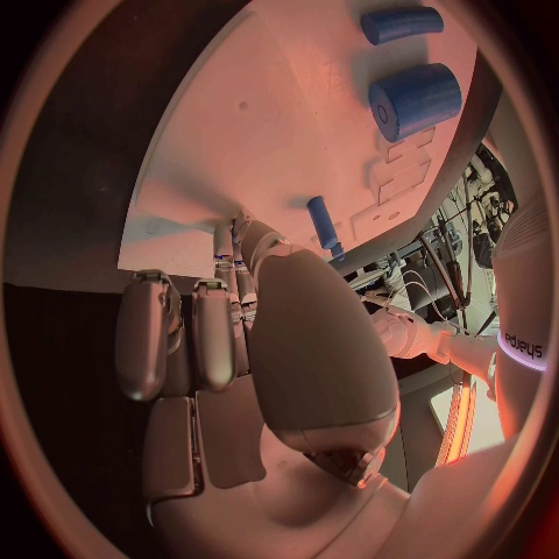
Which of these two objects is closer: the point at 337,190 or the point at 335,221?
the point at 337,190

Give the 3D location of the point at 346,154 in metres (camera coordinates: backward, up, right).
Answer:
(-0.111, 0.085, 0.060)

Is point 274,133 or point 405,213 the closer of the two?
point 274,133

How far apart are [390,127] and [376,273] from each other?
183.0 cm

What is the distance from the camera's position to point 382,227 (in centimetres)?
28.1

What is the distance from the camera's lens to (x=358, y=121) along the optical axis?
3.32 inches

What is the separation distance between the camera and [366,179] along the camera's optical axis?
0.146m

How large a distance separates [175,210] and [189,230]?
0.037 m

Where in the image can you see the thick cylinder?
(415, 99)

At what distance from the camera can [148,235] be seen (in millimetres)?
121

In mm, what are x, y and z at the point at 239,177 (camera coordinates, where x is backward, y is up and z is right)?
(-99, 56, -26)

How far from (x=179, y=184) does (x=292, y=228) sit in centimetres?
13.1

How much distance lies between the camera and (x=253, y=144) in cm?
8.2

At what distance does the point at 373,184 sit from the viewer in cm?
14.4

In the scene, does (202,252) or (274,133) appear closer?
(274,133)

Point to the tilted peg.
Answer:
[326,224]

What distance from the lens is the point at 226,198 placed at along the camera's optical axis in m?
0.111

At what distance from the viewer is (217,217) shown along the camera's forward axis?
0.409 feet
